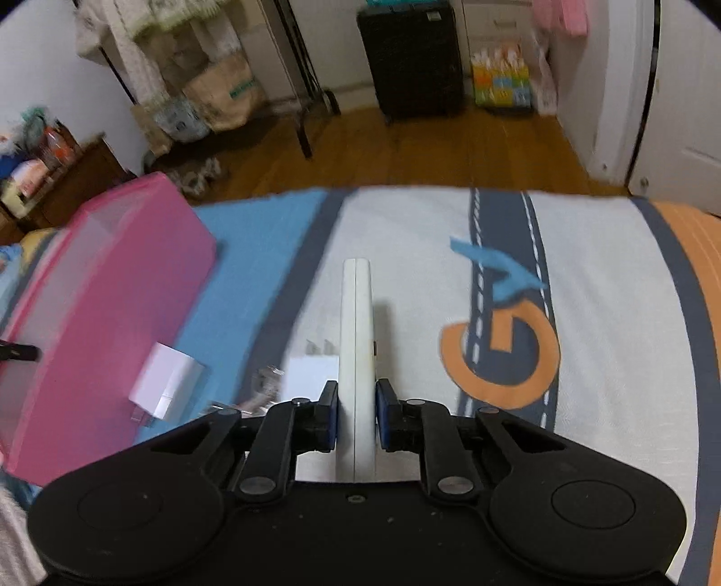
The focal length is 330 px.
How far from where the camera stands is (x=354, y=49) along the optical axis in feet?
3.630

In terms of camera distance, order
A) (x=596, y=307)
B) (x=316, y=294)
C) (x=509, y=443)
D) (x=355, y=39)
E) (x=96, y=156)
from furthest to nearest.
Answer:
(x=355, y=39) > (x=96, y=156) > (x=316, y=294) > (x=596, y=307) > (x=509, y=443)

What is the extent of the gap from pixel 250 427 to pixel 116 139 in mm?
1857

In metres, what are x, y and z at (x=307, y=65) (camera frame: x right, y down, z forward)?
(-0.205, -1.083, 1.161)

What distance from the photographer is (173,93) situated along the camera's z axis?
3.539ft

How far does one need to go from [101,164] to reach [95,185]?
0.285ft

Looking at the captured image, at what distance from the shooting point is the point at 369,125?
126.1cm

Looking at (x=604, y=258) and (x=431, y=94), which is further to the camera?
(x=431, y=94)

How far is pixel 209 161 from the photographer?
50.44 inches

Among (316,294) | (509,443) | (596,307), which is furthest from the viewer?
(316,294)

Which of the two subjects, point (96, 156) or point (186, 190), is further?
point (186, 190)

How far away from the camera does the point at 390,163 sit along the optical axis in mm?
1067

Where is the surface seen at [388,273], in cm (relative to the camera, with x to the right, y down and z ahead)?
(2.5, -3.1, 25.1)

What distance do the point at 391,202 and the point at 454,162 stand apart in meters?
0.854

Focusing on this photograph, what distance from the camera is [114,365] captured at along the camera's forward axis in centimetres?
20.8

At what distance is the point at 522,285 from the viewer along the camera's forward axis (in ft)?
0.698

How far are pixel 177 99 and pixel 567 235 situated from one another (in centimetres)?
158.4

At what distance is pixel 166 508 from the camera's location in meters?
0.045

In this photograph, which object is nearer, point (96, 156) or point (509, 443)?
point (509, 443)

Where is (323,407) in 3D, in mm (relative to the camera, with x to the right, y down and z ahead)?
(-10, 29, 103)

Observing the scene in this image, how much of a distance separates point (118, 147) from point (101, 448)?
172.5 cm

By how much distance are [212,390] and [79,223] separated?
0.305 metres

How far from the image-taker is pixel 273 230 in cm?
32.3
